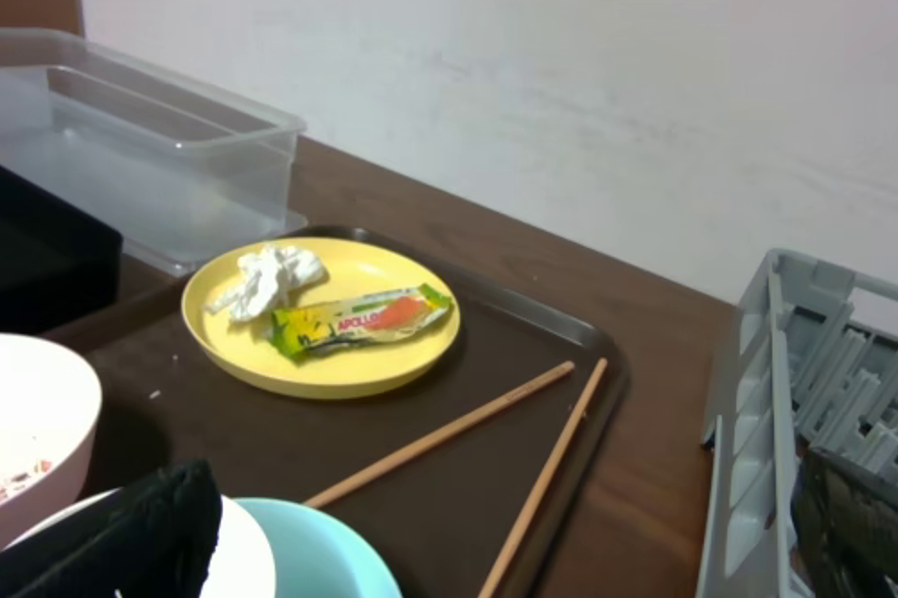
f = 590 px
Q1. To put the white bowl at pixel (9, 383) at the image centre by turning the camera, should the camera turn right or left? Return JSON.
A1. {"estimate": "left"}

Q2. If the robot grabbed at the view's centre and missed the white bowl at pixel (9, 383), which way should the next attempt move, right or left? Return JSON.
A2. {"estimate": "left"}

